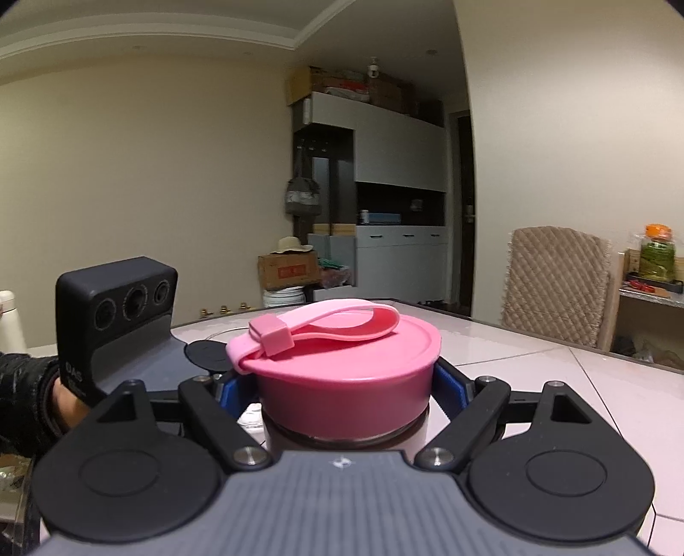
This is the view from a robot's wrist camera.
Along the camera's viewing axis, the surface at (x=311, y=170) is 250.8 centimeters out.
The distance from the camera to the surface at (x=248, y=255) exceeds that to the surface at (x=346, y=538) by 228.8 centimeters.
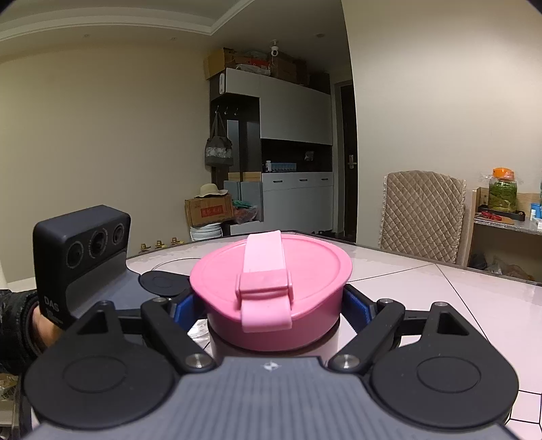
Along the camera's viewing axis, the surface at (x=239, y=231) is 237.5 centimeters out.
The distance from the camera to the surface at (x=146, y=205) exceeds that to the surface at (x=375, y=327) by 198.5 centimeters.
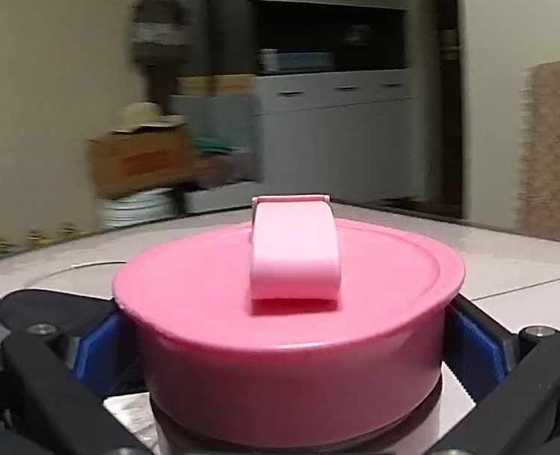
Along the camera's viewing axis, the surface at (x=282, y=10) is 263.2 centimeters out.
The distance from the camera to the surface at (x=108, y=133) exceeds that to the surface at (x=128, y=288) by 222.1 centimeters.
